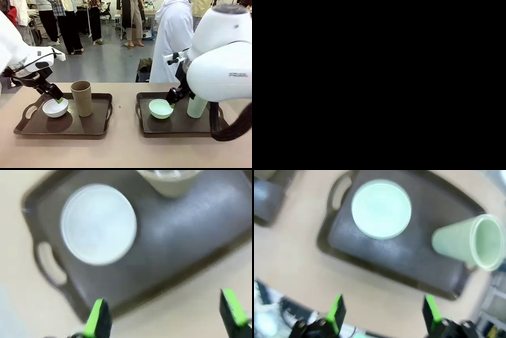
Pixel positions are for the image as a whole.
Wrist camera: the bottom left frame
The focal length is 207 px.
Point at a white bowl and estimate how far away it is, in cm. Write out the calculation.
Pixel: (98, 224)
Edges: (69, 196), (126, 252)
Size in the image = √((126 − 69)² + (252 − 196)²) = 80 px
True size ≈ 12.6 cm
Distance = focal length × true size / size in the image = 207 × 12.6 / 80 = 32.6 cm
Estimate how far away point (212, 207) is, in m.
0.329
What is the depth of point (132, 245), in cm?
32.7
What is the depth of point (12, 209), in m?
0.329
